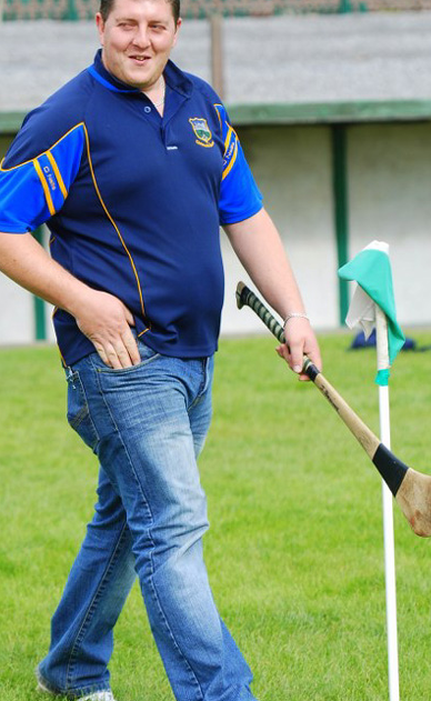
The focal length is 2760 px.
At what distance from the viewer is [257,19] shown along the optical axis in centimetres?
3588

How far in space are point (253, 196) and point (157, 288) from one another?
875 millimetres

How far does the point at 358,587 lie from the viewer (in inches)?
433

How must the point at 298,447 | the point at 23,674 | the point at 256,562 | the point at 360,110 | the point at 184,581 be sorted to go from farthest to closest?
the point at 360,110 > the point at 298,447 > the point at 256,562 > the point at 23,674 > the point at 184,581

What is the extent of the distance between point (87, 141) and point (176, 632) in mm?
1351

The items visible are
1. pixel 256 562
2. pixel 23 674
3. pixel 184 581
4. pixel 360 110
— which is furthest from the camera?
pixel 360 110

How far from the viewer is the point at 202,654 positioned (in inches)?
294

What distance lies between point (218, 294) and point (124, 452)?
0.60 meters

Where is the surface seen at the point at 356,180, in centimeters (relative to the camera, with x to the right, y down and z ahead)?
(170, -206, 3344)

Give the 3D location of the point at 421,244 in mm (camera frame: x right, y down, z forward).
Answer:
(2518, -1289, 33723)

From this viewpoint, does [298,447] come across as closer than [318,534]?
No

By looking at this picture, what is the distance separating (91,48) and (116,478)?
27.7 metres

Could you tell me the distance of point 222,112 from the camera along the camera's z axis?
27.0ft

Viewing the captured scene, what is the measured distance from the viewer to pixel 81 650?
8.50 meters

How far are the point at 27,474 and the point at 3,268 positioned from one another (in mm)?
8232

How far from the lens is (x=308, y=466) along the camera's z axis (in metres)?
15.8

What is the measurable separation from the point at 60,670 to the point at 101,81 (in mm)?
1985

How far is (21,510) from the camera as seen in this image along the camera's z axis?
1401cm

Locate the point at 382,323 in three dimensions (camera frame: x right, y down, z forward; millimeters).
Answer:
(470, -75, 7755)

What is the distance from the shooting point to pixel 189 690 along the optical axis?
7.54 m

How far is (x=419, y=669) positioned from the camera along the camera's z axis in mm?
8978

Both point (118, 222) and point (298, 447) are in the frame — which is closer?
point (118, 222)

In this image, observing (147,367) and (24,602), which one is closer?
(147,367)
